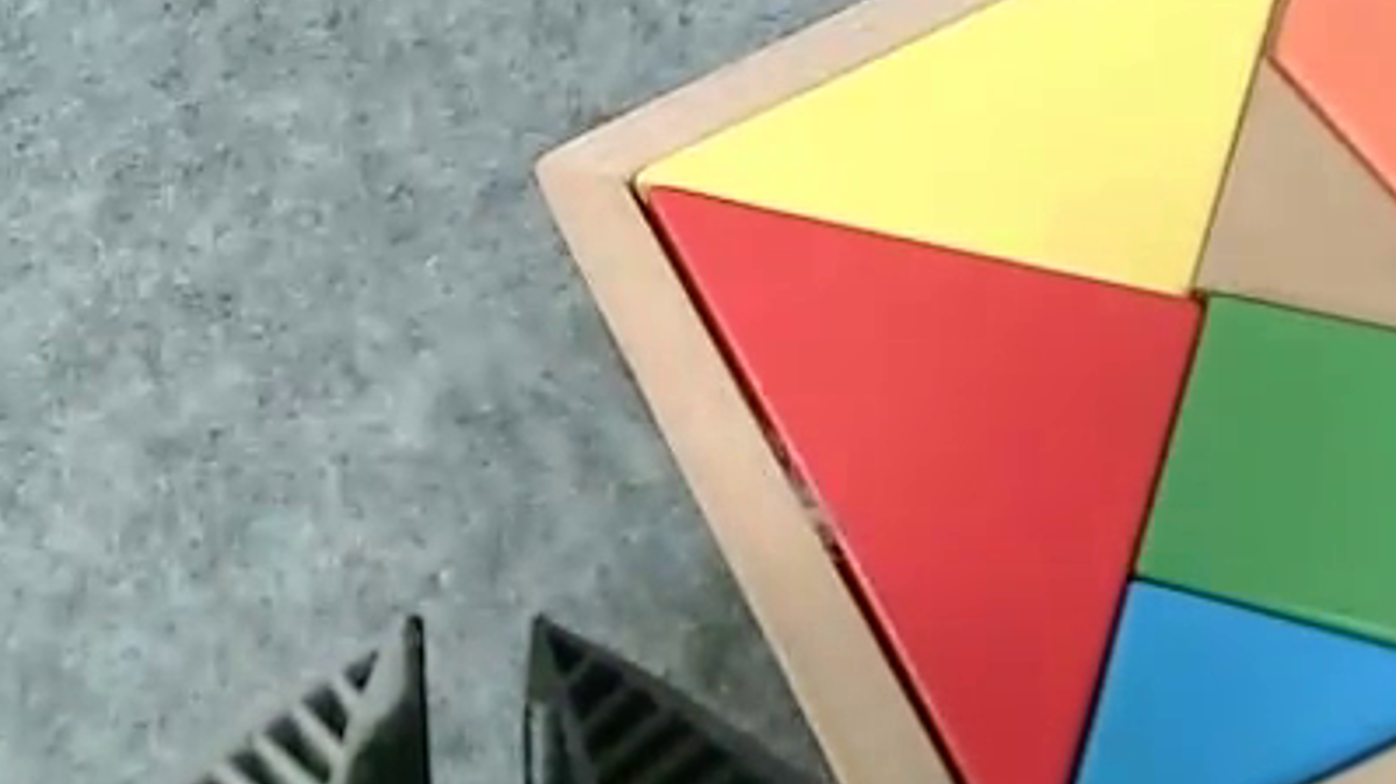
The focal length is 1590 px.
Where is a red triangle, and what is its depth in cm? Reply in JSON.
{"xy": [970, 411], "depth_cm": 17.0}
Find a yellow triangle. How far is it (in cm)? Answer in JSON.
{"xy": [1051, 131], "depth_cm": 18.4}
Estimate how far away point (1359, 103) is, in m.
0.18
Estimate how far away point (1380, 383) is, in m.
0.16
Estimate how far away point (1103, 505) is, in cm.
16.3
